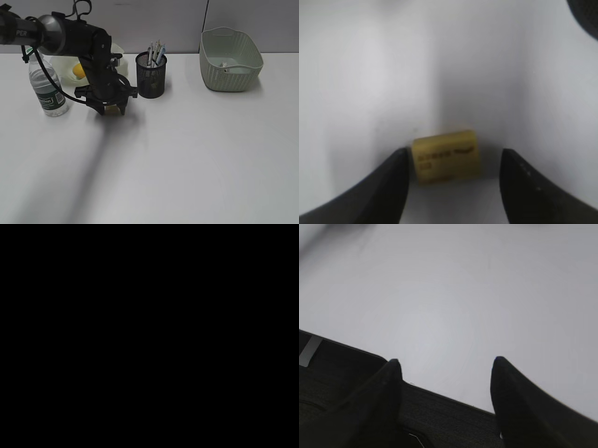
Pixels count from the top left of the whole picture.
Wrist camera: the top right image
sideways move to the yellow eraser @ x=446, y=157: Left: 0.4cm
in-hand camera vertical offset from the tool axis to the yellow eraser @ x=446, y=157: Up: 0.6cm
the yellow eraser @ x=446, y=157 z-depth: 11.6cm
